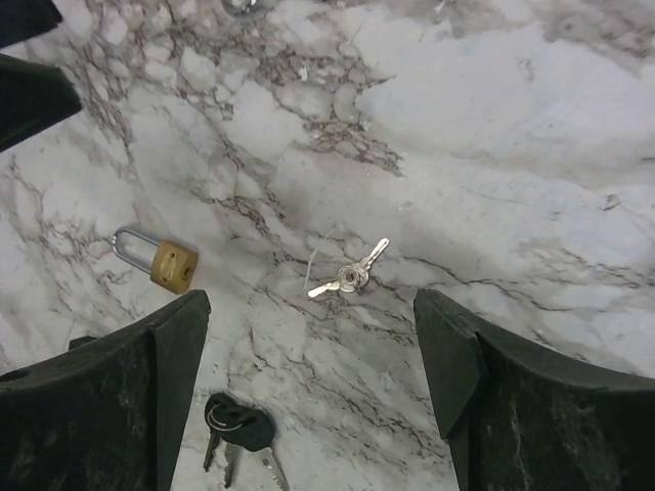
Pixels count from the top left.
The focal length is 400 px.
### How far off is point (135, 465) from whoever took this picture?
90 millimeters

### How far off is point (342, 274) from whoever took this picture?
237 millimeters

### How far off is point (115, 68) from whoever took this picture?
310 millimeters

### How far off is point (483, 383) from whoever took this picture?
85 millimeters

